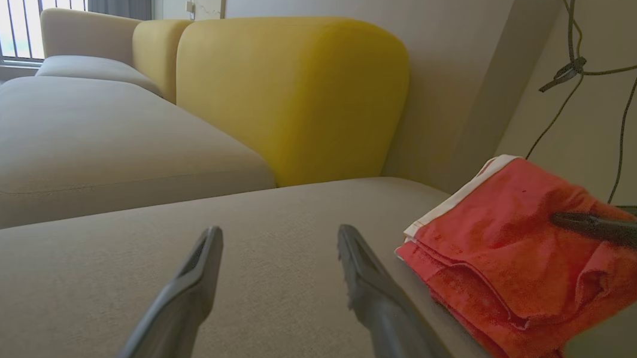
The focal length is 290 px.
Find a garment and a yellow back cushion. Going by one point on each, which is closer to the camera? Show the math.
Garment: pixel (517, 263), depth ~ 23.7 cm
Yellow back cushion: pixel (296, 89), depth ~ 67.8 cm
Compare the depths: 23.7 < 67.8
Closer to the camera: garment
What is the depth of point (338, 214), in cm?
41.1
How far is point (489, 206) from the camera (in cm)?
28.7
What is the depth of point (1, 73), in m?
2.618
